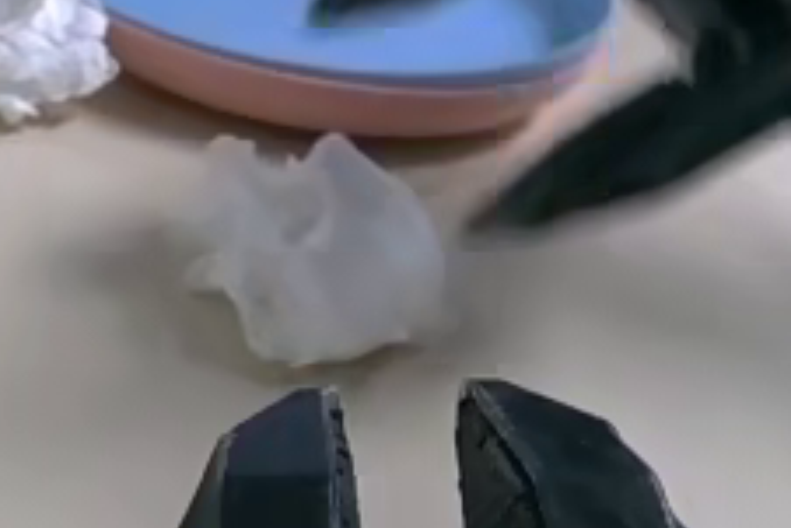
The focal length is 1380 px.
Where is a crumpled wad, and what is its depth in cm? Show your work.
Position in the image: (323, 243)
Edges: (312, 145), (319, 365)
Size in pixels = √((319 - 312)² + (365 - 145)²) = 220 px
Physical size ≈ 5.0 cm
Depth = focal length · physical size / size in pixels = 1380 · 5.0 / 220 = 31.4 cm
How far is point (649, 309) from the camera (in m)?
0.347
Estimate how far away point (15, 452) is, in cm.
26.1
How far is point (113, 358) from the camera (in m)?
0.293
